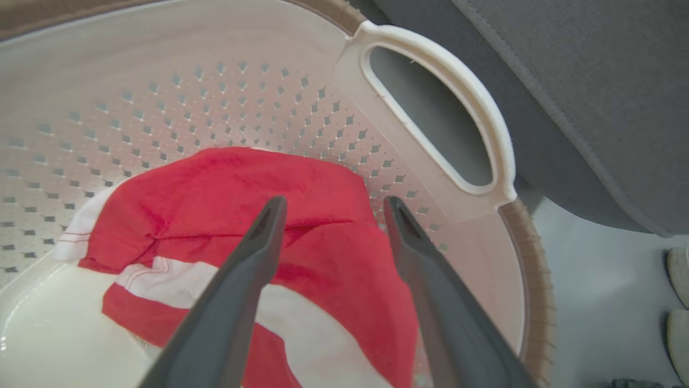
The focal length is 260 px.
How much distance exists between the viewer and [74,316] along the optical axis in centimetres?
17.1

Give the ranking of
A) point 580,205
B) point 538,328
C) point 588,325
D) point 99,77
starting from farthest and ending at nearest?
point 588,325, point 580,205, point 99,77, point 538,328

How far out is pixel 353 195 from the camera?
0.591 feet

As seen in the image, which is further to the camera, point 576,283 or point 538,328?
point 576,283

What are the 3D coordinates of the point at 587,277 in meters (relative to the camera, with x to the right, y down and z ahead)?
(0.351, 0.132, 0.367)

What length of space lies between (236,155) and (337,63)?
10.9 centimetres

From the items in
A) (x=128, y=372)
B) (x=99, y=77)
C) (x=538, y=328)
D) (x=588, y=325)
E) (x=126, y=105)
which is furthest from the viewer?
(x=588, y=325)

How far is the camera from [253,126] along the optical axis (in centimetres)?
20.3

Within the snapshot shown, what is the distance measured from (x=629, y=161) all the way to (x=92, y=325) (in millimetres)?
423

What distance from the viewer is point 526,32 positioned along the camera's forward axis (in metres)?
0.201

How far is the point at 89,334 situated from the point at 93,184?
10.5cm

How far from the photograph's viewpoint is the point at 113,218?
0.178 m

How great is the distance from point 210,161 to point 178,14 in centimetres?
10.3

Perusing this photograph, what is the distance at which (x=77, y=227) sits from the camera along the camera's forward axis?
17.3 centimetres

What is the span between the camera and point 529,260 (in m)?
0.109

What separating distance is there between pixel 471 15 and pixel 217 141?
0.240 metres

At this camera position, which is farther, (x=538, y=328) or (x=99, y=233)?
(x=99, y=233)

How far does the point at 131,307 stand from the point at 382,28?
0.230 m

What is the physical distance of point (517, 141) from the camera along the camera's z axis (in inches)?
10.37

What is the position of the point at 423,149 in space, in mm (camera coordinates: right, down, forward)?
(41, -19, 137)

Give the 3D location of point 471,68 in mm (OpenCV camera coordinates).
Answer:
(121, -113, 250)

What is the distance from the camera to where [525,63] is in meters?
0.214

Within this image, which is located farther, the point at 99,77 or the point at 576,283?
the point at 576,283
